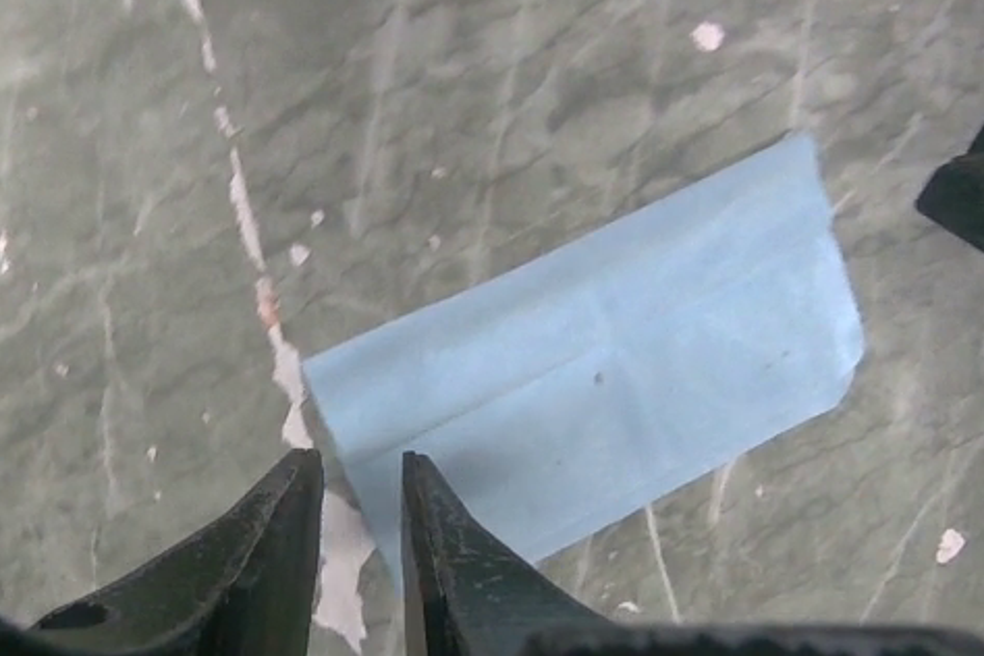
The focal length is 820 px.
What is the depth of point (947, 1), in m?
0.210
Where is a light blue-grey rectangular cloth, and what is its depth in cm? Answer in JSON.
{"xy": [582, 385], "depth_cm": 19.5}
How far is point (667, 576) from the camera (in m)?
0.209
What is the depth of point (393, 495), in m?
0.186
